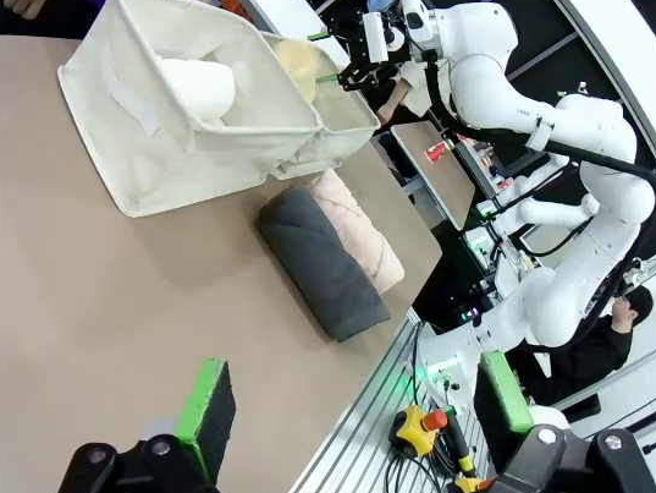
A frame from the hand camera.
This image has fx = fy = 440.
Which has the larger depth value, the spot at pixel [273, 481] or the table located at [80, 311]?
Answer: For the spot at pixel [273, 481] versus the table located at [80, 311], the deeper object is the spot at pixel [273, 481].
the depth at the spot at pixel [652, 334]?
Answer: Along the camera's viewing axis, the spot at pixel [652, 334] is 284.9cm out.
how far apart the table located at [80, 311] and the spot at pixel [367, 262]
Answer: As the crow flies, the table located at [80, 311] to the spot at pixel [367, 262] is 44.8cm.
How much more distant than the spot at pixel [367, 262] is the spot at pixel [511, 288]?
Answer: The extra depth of the spot at pixel [511, 288] over the spot at pixel [367, 262] is 153.8cm.
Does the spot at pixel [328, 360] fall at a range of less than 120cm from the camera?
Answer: yep
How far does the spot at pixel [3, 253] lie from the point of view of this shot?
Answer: Seen from the camera, the spot at pixel [3, 253] lies at a depth of 29.5cm.
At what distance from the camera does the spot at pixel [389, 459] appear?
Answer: The spot at pixel [389, 459] sits 77.2cm from the camera.
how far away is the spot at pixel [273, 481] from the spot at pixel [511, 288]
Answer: The Euclidean distance from the spot at pixel [511, 288] to the spot at pixel [273, 481] measures 210.9cm.
